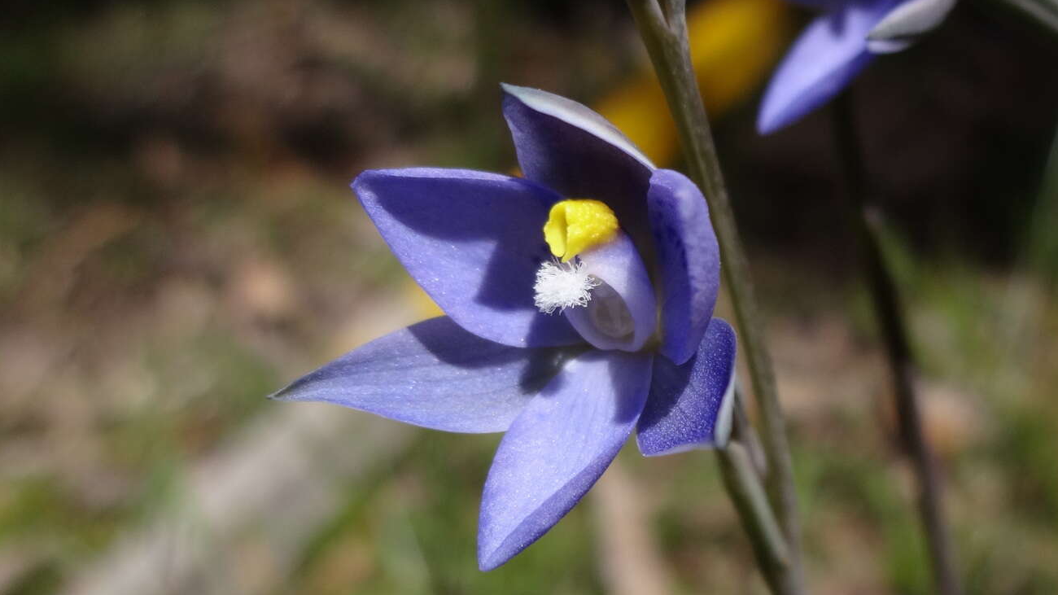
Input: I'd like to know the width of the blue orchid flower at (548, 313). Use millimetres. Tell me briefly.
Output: Approximately 30 millimetres.
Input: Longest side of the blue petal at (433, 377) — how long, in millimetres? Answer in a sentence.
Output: It measures roughly 19 millimetres.
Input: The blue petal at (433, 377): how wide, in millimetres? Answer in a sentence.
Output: My estimate is 7 millimetres.
